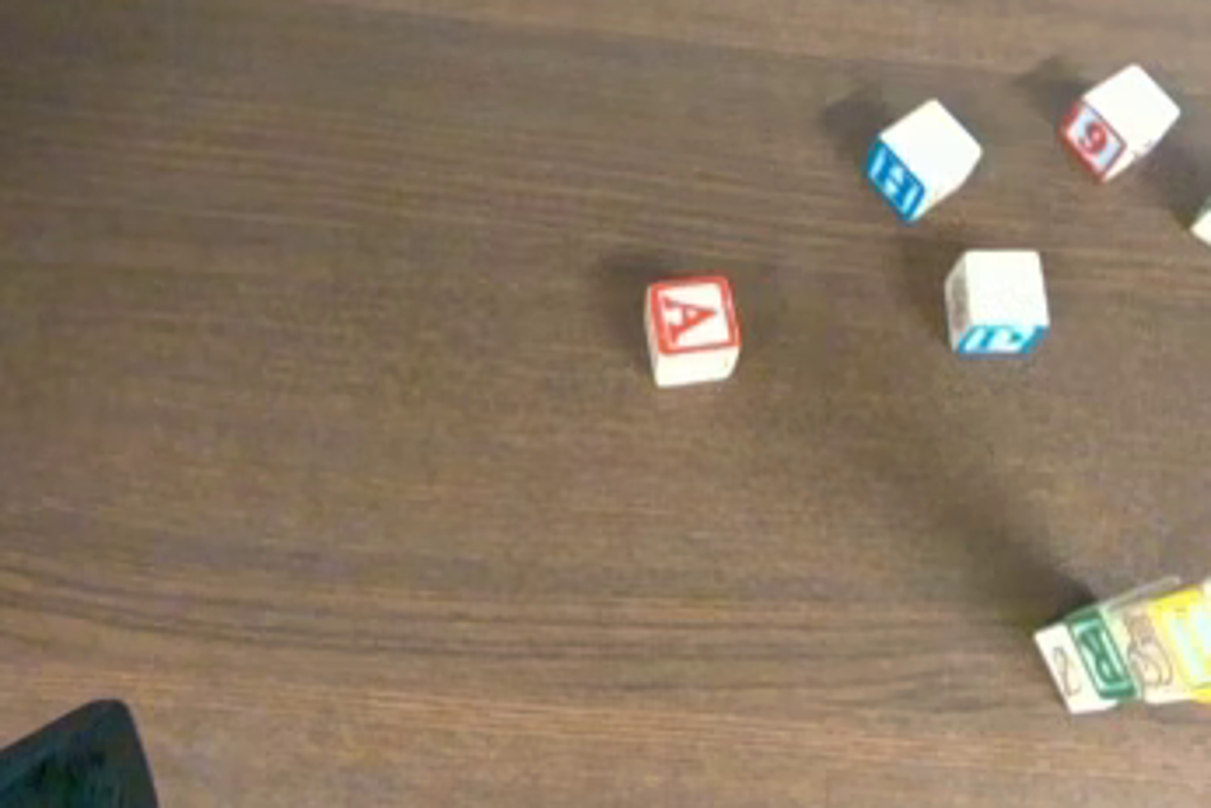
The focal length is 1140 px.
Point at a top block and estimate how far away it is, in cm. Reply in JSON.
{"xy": [929, 148], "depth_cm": 45.4}
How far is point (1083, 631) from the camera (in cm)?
37.7
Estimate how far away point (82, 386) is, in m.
0.419
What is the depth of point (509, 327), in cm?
44.3
